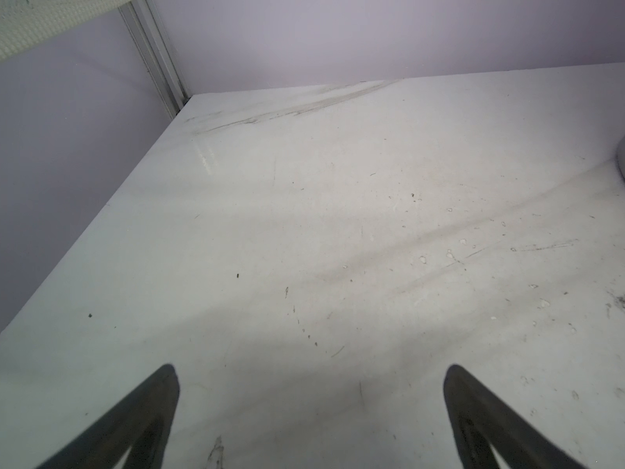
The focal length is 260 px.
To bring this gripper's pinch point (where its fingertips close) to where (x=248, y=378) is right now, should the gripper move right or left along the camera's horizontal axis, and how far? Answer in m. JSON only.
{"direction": "left", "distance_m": 0.036}

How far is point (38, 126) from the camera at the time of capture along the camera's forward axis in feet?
0.778

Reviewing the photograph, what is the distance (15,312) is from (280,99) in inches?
13.28

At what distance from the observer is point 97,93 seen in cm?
29.8

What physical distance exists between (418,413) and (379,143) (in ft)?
0.736

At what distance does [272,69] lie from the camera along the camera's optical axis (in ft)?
1.302

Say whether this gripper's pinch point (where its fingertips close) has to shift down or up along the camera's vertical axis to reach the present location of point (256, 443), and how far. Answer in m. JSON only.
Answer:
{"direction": "down", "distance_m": 0.048}

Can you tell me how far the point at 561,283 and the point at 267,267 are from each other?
191mm

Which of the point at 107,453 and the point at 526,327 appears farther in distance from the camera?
the point at 526,327

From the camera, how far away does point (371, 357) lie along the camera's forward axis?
0.496ft

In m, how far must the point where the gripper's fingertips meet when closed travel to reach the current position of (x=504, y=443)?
0.056

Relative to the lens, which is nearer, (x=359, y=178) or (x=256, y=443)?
(x=256, y=443)

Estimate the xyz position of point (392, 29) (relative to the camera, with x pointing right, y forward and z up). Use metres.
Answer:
(0.106, 0.343, 0.253)

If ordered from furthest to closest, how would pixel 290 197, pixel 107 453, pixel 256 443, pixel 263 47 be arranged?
pixel 263 47 > pixel 290 197 > pixel 256 443 > pixel 107 453

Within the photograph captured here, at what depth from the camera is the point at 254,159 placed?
0.283m

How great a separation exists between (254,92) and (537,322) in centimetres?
40.3

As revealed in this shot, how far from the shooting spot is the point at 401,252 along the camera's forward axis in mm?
191

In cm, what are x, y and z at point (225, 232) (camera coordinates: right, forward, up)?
(-7.4, 22.4, 0.2)

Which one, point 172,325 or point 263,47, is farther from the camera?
point 263,47

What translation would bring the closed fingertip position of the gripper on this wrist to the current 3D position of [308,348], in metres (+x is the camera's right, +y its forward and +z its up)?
(-0.002, 0.064, -0.014)

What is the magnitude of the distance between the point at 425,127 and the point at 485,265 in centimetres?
16.5

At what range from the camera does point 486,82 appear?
328 mm

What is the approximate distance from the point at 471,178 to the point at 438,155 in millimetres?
39

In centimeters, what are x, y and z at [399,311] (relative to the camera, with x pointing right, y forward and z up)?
(5.4, 16.5, -4.5)

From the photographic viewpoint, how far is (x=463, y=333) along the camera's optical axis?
15.3 cm

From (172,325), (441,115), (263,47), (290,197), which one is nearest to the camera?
(172,325)

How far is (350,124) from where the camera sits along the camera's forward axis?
30.4 cm
